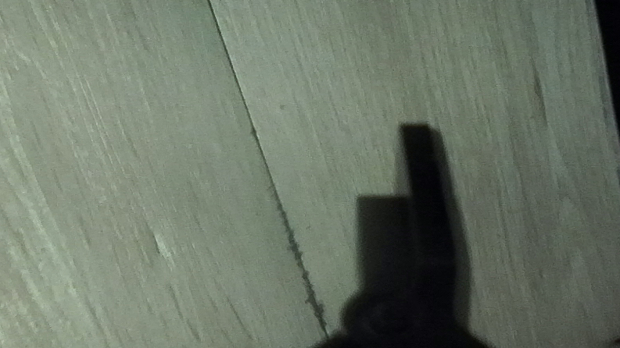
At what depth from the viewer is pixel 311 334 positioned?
1.277 ft

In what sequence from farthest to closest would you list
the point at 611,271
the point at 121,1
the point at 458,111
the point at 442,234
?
1. the point at 611,271
2. the point at 458,111
3. the point at 121,1
4. the point at 442,234

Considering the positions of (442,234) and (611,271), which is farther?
(611,271)

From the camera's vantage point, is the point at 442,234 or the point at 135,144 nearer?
the point at 442,234

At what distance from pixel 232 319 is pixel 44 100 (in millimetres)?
125

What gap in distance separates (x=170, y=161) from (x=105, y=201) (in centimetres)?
3.0

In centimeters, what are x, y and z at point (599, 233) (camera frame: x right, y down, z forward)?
(14.3, 3.0, 41.4)

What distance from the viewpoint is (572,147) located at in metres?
0.393

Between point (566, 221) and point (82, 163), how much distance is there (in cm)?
22.6

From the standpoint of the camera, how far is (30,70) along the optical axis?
1.050 feet

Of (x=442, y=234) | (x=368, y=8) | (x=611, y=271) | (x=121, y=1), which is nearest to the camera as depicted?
(x=442, y=234)

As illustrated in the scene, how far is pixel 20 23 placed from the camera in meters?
0.314

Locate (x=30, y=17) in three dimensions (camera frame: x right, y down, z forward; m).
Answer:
(-0.102, -0.058, 0.314)

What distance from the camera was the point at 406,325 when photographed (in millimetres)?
107

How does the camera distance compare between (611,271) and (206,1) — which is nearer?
(206,1)

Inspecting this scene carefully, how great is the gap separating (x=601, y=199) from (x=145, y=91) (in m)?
0.223

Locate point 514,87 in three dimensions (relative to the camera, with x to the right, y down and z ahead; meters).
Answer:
(0.092, -0.039, 0.375)

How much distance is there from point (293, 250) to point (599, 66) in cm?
16.4

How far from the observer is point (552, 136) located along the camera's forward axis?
1.274 ft

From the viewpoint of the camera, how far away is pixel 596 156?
39.8 cm

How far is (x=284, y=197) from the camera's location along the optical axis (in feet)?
1.194

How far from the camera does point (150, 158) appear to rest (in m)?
0.343

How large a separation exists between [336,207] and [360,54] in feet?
0.225
